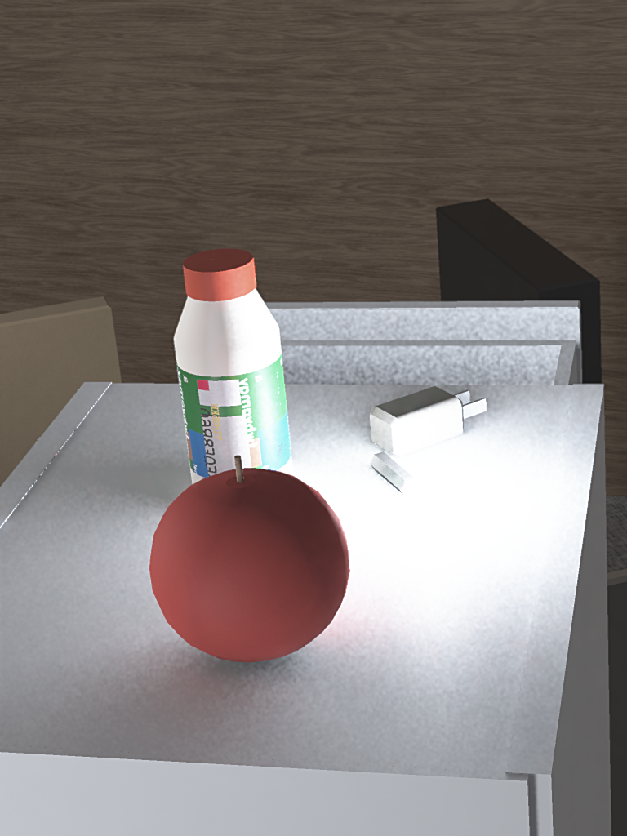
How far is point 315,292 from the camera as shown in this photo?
13.396 feet

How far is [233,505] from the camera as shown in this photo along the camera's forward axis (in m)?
0.613

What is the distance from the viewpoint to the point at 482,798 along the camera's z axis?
569mm

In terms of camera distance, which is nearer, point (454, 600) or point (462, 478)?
point (454, 600)

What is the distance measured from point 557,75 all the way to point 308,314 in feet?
9.009

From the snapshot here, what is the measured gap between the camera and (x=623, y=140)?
3.644 meters

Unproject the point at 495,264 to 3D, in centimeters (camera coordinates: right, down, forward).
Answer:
(29.9, -25.2, 283.6)

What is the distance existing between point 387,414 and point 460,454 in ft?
0.125

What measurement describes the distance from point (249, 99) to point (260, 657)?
3.416 m

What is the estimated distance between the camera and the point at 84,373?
106.77 inches

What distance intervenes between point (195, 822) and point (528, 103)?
127.42 inches

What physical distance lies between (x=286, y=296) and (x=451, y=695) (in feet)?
11.584

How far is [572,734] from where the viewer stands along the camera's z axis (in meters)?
0.658

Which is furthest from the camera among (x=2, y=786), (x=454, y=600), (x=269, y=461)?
(x=269, y=461)

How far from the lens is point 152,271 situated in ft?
13.893

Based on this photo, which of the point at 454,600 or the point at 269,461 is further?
the point at 269,461

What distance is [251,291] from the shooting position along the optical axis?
2.394 feet

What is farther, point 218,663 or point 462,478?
point 462,478

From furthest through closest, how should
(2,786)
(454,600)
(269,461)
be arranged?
1. (269,461)
2. (454,600)
3. (2,786)

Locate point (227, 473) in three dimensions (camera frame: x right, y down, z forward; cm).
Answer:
(-3.2, 2.1, 63.6)

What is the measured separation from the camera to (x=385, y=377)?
1025mm

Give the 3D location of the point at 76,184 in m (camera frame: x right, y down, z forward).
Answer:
(-0.581, -0.571, 4.215)

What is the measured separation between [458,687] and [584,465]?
0.182 m
